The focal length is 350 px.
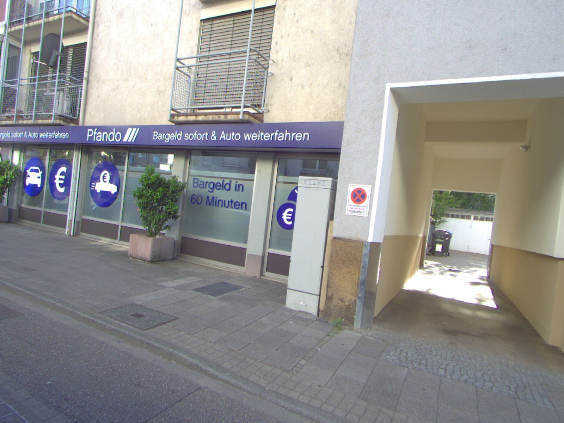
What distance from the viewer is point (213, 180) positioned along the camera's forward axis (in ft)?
25.9

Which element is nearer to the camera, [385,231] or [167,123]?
[385,231]

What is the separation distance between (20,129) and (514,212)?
13.8 m

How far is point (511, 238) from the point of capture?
29.6ft

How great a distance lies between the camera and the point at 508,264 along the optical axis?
9444 millimetres

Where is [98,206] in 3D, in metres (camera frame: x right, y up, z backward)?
(-4.93, 0.13, -9.15)

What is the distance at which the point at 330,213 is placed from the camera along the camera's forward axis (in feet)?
16.3

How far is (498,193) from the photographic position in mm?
12844

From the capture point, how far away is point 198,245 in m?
7.64

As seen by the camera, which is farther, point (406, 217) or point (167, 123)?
point (167, 123)

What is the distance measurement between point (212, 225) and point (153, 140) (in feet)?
8.53

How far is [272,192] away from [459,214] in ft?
80.3

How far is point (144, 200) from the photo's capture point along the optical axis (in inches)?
273

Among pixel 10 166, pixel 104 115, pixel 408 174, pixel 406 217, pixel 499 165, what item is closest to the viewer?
pixel 408 174

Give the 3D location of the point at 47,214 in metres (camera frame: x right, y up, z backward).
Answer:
(-7.03, -0.08, -10.11)

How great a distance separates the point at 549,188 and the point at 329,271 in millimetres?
4126

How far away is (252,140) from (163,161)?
5.98 meters

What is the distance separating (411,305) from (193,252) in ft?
15.1

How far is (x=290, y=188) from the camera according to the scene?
22.3ft

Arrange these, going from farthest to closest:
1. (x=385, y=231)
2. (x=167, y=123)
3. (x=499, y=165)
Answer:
(x=499, y=165) > (x=167, y=123) > (x=385, y=231)

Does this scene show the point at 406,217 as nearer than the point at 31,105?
Yes

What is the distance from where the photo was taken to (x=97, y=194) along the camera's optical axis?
30.3 feet

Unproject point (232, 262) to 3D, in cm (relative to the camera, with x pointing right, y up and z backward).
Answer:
(-104, -102, -724)
